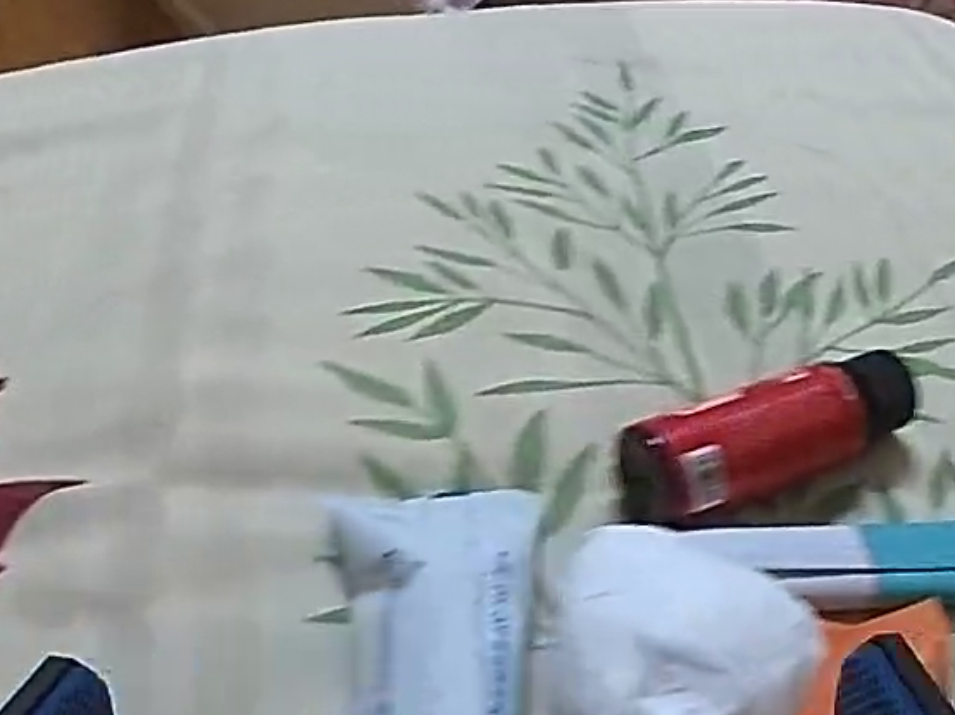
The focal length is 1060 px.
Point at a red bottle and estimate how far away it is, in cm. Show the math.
Position in the image: (755, 416)
Opposite edges: (751, 387), (786, 490)
Size in pixels = √((786 − 751)² + (490 − 387)²) = 109 px
Physical size ≈ 2.3 cm
Distance = focal length × physical size / size in pixels = 1060 × 2.3 / 109 = 22.4 cm
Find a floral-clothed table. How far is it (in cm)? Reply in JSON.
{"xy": [114, 292], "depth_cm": 28.6}
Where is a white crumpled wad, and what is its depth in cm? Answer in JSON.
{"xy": [671, 688], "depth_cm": 14.5}
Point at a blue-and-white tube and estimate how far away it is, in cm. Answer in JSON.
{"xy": [904, 552], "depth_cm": 20.0}
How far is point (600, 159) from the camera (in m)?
0.33
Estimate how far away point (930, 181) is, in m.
0.32
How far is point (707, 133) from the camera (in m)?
0.34
